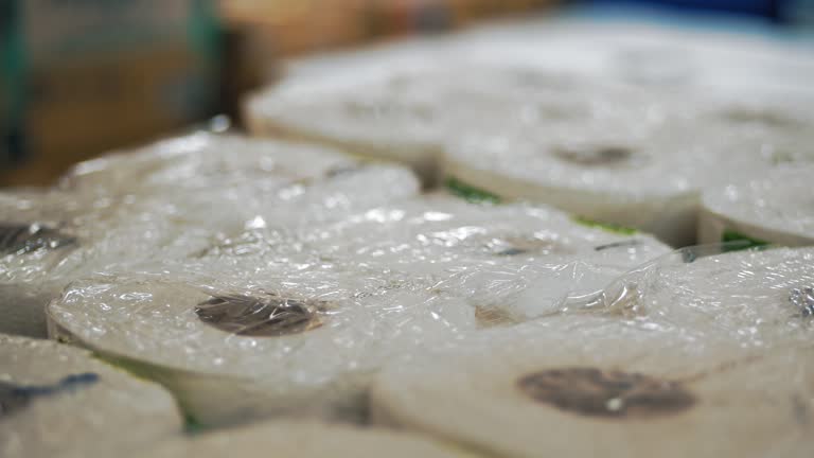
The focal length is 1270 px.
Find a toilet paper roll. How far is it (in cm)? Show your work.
Position in the image: (459, 253)
Edge pixels: (188, 266), (662, 253)
Size in the image = √((662 - 188)² + (266 - 253)²) = 474 px
Actual size ≈ 13.5 cm
Depth = focal length × actual size / size in the image = 1270 × 13.5 / 474 = 36.2 cm
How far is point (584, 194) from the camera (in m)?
0.41
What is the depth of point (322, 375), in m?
0.29
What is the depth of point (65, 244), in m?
0.36
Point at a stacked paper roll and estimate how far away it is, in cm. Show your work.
Position in the image: (258, 335)
Edge pixels: (51, 332), (467, 329)
Size in the image = √((467 - 51)² + (332 - 329)²) = 416 px
Actual size ≈ 10.1 cm
Depth = focal length × actual size / size in the image = 1270 × 10.1 / 416 = 30.8 cm
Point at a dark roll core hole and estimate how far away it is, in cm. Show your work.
Position in the image: (606, 392)
Edge pixels: (517, 384), (693, 401)
Size in the image = √((693 - 517)² + (401 - 384)²) = 177 px
Actual size ≈ 3.9 cm
Depth = focal length × actual size / size in the image = 1270 × 3.9 / 177 = 28.0 cm
